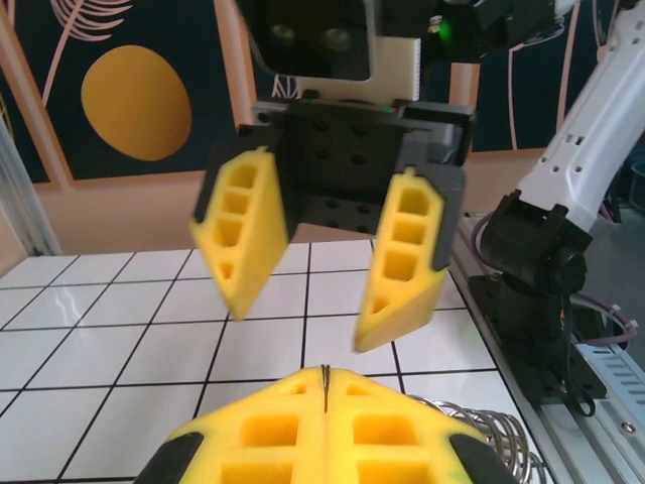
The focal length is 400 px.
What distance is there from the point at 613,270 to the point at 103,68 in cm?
80.7

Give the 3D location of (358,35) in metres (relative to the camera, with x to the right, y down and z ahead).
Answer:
(0.011, -0.062, 0.118)

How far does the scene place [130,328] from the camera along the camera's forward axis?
0.499 m

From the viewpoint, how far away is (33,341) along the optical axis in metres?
0.490

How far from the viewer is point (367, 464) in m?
0.058

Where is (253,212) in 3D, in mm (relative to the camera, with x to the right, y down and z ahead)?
(-25, -12, 147)

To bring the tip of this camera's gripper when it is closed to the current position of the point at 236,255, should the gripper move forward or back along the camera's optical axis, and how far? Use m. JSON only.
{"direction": "forward", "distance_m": 0.048}

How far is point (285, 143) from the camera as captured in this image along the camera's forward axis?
0.559 feet

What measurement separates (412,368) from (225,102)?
1.625 ft

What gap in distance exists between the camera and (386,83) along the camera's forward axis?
0.522 feet

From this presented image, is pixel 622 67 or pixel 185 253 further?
pixel 185 253

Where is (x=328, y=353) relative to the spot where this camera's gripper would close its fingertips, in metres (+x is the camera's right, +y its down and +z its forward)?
(0.007, 0.085, 0.343)

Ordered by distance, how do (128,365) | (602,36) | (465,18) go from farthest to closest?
1. (602,36)
2. (128,365)
3. (465,18)

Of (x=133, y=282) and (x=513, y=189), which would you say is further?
(x=513, y=189)

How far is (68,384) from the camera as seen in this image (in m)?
0.422

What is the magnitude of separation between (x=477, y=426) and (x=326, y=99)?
1.002 ft

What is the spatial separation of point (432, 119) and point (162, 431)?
356 millimetres

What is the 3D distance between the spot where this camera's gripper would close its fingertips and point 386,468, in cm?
3.6

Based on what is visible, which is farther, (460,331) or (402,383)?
(460,331)

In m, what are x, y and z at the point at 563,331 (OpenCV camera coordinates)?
(0.247, 0.088, 0.401)

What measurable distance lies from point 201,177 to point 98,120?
0.618ft

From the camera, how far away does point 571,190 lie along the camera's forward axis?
33.7 cm

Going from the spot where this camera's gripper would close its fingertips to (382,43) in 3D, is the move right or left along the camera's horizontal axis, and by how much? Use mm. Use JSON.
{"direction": "right", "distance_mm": 20}

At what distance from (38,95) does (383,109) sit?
703 millimetres

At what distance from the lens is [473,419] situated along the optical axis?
34.4 centimetres

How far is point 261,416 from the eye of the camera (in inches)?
2.81

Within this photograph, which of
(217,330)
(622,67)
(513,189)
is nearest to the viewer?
(622,67)
